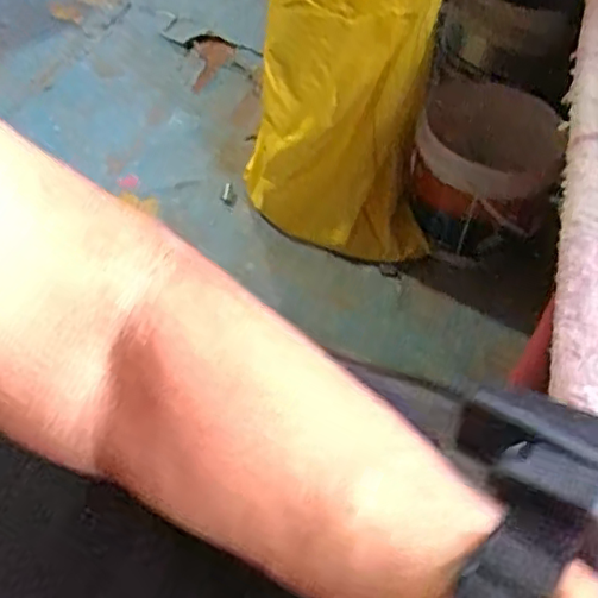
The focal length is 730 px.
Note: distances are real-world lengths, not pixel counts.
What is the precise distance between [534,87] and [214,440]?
941 mm

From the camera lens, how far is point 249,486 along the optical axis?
0.745 feet

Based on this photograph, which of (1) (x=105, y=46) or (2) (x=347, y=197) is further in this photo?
(1) (x=105, y=46)

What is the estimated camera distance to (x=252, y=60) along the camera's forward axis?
4.266 feet

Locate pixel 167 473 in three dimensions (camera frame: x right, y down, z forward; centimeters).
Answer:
(-4.3, 5.7, 24.0)

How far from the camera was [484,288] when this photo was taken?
1.045 m

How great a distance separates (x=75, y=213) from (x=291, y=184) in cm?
78.6

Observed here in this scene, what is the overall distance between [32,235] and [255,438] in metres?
0.091

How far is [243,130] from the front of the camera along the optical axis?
117.1 centimetres

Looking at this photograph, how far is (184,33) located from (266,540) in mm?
1288

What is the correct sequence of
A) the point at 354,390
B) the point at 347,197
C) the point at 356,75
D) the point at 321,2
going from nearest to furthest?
the point at 354,390, the point at 321,2, the point at 356,75, the point at 347,197

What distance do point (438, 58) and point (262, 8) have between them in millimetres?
426

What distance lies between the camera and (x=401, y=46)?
2.820ft

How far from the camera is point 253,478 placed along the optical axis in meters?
0.226

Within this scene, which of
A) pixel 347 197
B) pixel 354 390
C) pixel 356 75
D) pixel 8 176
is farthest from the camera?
pixel 347 197

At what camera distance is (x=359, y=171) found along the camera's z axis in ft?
3.261

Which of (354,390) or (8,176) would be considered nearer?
(8,176)

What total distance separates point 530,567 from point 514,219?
0.837m

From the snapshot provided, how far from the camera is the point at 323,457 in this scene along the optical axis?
224mm

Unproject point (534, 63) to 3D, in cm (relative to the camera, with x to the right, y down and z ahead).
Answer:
(32.9, -32.9, 100.8)

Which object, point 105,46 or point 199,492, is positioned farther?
point 105,46

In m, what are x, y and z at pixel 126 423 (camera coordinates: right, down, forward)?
(-0.057, 0.041, 0.244)

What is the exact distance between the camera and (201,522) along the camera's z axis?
24.2cm
